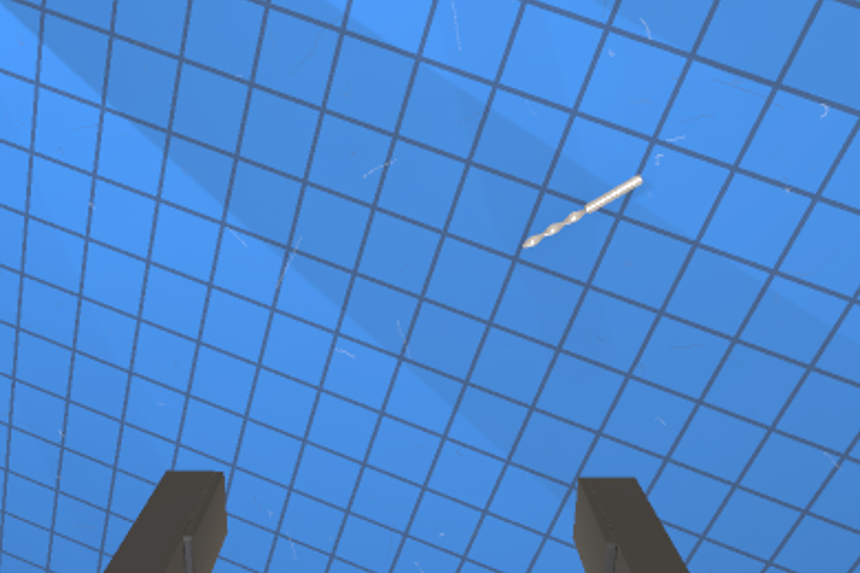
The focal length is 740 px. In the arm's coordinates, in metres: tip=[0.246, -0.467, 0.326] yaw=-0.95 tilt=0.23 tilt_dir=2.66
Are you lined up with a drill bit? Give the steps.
Drill bit: pixel (587, 208)
Going straight down, the gripper lands at: (499, 223)
Gap right in the image ≈ 0.042 m
Gap up in the image ≈ 0.013 m
Image right, in the arm's axes = (cos(yaw), sin(yaw)) = (cos(-0.95), sin(-0.95)) = (0.582, -0.813)
Image up, in the arm's axes = (-sin(yaw), cos(yaw)) = (0.813, 0.582)
Move = gap right · image right + gap up · image up = 0.042 · (0.582, -0.813) + 0.013 · (0.813, 0.582) = (0.035, -0.027) m
Goal = tip + move = (0.246, -0.467) + (0.035, -0.027) = (0.281, -0.494) m
Distance to move = √(0.035² + (-0.027)²) = 0.044 m
Lined up (within 0.02 m)? 0.044 ≥ 0.02, so no
